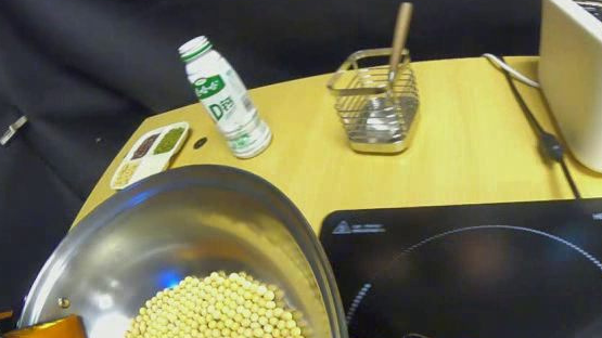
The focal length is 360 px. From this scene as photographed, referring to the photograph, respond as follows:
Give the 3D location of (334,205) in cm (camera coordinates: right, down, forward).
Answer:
(3.7, 4.5, 38.1)

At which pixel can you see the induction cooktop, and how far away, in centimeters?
(524, 286), 18.3 centimeters

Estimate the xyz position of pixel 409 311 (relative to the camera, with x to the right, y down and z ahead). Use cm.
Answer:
(6.8, 10.7, 20.6)

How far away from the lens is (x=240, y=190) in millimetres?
194

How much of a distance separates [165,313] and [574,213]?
0.328m

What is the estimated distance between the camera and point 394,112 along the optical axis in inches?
14.66

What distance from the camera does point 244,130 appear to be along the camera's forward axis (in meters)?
0.490

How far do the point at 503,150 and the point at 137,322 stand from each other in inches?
16.33

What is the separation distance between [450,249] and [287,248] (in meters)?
0.129

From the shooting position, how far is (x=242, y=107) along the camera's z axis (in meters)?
0.472

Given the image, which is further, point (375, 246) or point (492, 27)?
point (492, 27)

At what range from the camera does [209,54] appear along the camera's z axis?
0.423 meters

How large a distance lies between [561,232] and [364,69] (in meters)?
0.326

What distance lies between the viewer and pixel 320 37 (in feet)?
2.265

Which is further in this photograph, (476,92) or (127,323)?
(476,92)

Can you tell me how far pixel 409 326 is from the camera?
0.197 m

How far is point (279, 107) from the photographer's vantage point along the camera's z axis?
61.3cm

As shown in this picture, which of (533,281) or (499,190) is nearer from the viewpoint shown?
(533,281)
